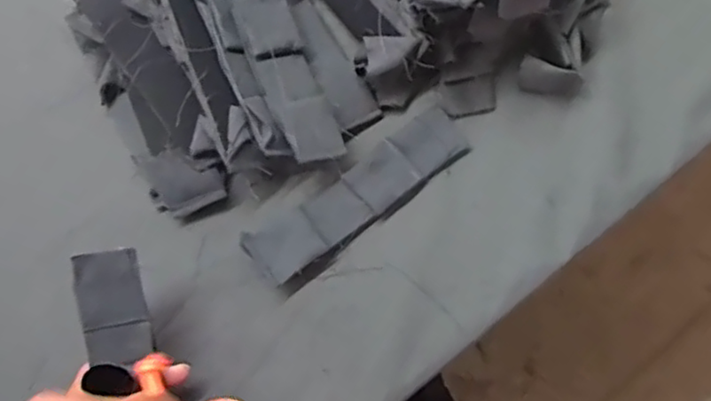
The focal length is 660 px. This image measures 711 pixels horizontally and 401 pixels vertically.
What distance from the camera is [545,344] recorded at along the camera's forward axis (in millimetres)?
1342

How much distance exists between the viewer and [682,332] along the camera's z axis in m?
1.320

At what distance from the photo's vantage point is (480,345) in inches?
53.12

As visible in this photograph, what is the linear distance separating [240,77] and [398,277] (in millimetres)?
206

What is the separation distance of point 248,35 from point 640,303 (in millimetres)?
1115

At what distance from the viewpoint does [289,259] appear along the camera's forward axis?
516 millimetres

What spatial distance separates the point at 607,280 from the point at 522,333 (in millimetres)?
216

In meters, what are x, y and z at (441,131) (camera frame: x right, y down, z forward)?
(0.074, -0.059, 0.560)

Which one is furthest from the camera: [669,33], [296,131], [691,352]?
[691,352]

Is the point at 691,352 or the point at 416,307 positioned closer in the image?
the point at 416,307

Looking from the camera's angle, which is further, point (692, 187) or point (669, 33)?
point (692, 187)

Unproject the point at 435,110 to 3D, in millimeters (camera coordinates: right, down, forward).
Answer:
(69, -78, 567)

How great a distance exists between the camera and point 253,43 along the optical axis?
537 millimetres

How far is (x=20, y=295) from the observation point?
0.545 meters

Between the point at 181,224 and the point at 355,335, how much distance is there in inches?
6.75

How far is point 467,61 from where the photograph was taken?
0.563 m

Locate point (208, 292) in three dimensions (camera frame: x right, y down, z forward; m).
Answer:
(-0.120, 0.075, 0.536)

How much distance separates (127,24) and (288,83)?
0.482 feet

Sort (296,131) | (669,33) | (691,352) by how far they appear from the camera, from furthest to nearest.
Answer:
(691,352) > (669,33) > (296,131)

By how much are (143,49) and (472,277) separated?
0.326 meters

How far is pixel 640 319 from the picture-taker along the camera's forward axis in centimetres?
133.9

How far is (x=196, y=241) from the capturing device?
1.798 ft

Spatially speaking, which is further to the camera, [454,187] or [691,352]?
[691,352]
